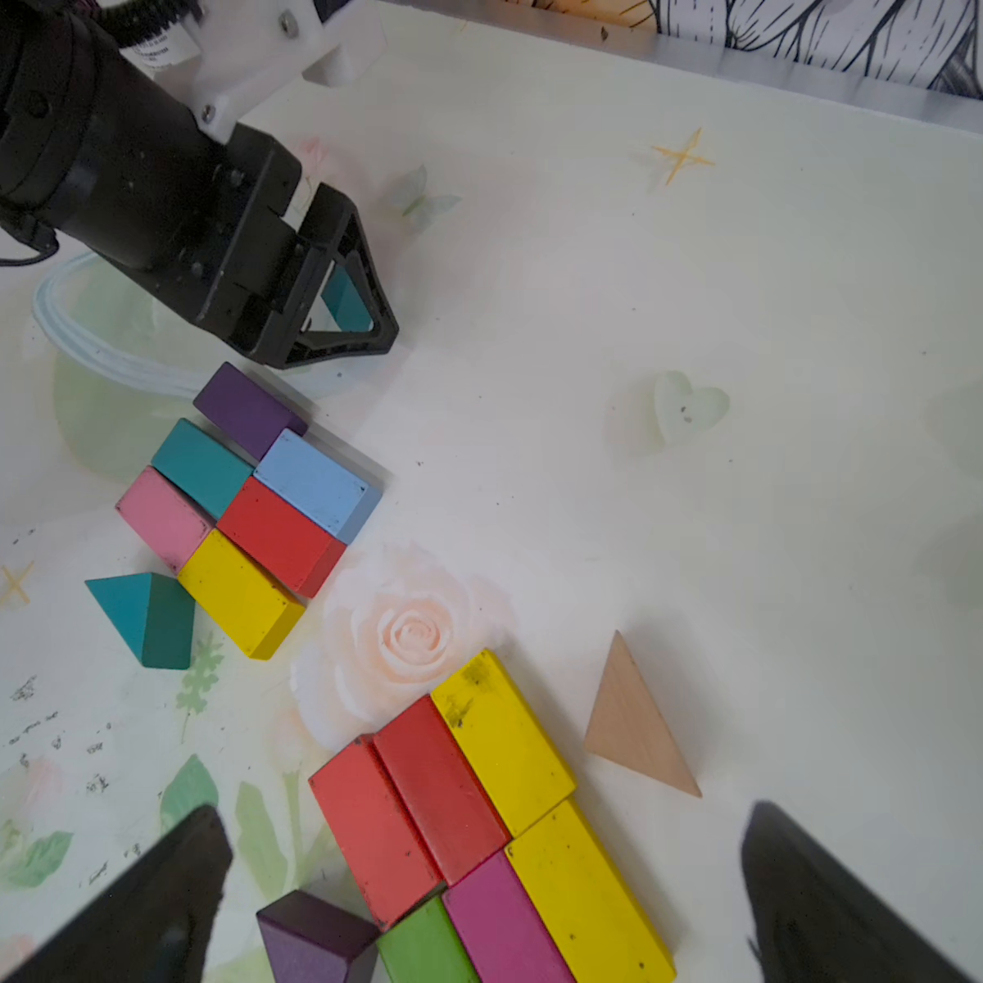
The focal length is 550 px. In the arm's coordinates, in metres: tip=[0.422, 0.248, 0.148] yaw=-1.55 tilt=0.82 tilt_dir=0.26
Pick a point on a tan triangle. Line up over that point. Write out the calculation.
Tan triangle: pixel (635, 733)
Spot straight below the gripper: (562, 767)
Offset right in the image ≈ 0.026 m
Offset up in the image ≈ 0.012 m
Image right, in the arm's axes = (cos(yaw), sin(yaw)) = (cos(-1.55), sin(-1.55)) = (0.021, -1.000)
Image up, in the arm's axes = (-sin(yaw), cos(yaw)) = (1.000, 0.021)
Move = offset right × image right + offset up × image up = 0.026 × (0.021, -1.000) + 0.012 × (1.000, 0.021) = (0.013, -0.026) m
New position = tip + move = (0.422, 0.248) + (0.013, -0.026) = (0.435, 0.222) m
Distance to move = √(0.013² + (-0.026)²) = 0.029 m
Lined up already (within 0.02 m)? 0.029 ≥ 0.02, so no
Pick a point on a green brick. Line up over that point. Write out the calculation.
Green brick: pixel (424, 944)
Spot straight below the gripper: (562, 767)
Offset right in the image ≈ -0.052 m
Offset up in the image ≈ -0.056 m
Image right, in the arm's axes = (cos(yaw), sin(yaw)) = (cos(-1.55), sin(-1.55)) = (0.021, -1.000)
Image up, in the arm's axes = (-sin(yaw), cos(yaw)) = (1.000, 0.021)
Move = offset right × image right + offset up × image up = -0.052 × (0.021, -1.000) + (-0.056) × (1.000, 0.021) = (-0.057, 0.051) m
New position = tip + move = (0.422, 0.248) + (-0.057, 0.051) = (0.365, 0.299) m
Distance to move = √((-0.057)² + 0.051²) = 0.076 m
Lined up already (within 0.02 m)? 0.076 ≥ 0.02, so no
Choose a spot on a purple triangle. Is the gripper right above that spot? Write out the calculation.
Purple triangle: pixel (313, 936)
Spot straight below the gripper: (562, 767)
Offset right in the image ≈ -0.091 m
Offset up in the image ≈ -0.054 m
Image right, in the arm's axes = (cos(yaw), sin(yaw)) = (cos(-1.55), sin(-1.55)) = (0.021, -1.000)
Image up, in the arm's axes = (-sin(yaw), cos(yaw)) = (1.000, 0.021)
Move = offset right × image right + offset up × image up = -0.091 × (0.021, -1.000) + (-0.054) × (1.000, 0.021) = (-0.056, 0.090) m
New position = tip + move = (0.422, 0.248) + (-0.056, 0.090) = (0.366, 0.338) m
Distance to move = √((-0.056)² + 0.090²) = 0.106 m
Lined up (within 0.02 m)? 0.106 ≥ 0.02, so no
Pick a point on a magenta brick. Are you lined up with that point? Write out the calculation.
Magenta brick: pixel (501, 929)
Spot straight below the gripper: (562, 767)
Offset right in the image ≈ -0.024 m
Offset up in the image ≈ -0.050 m
Image right, in the arm's axes = (cos(yaw), sin(yaw)) = (cos(-1.55), sin(-1.55)) = (0.021, -1.000)
Image up, in the arm's axes = (-sin(yaw), cos(yaw)) = (1.000, 0.021)
Move = offset right × image right + offset up × image up = -0.024 × (0.021, -1.000) + (-0.050) × (1.000, 0.021) = (-0.051, 0.023) m
New position = tip + move = (0.422, 0.248) + (-0.051, 0.023) = (0.371, 0.271) m
Distance to move = √((-0.051)² + 0.023²) = 0.056 m
Lined up (within 0.02 m)? 0.056 ≥ 0.02, so no
